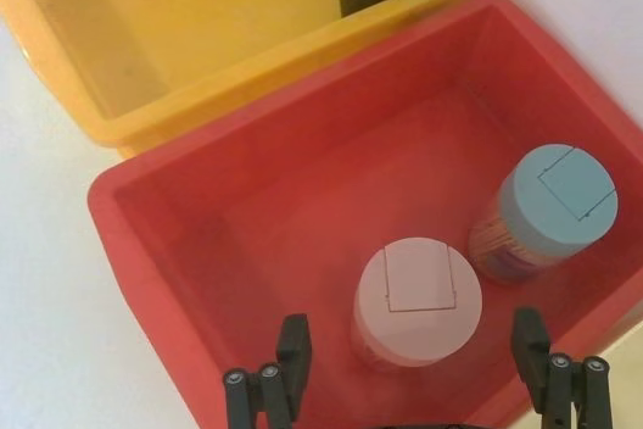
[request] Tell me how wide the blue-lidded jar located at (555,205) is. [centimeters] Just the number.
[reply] 4.5
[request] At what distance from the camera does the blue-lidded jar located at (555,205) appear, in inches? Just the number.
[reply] 8.2
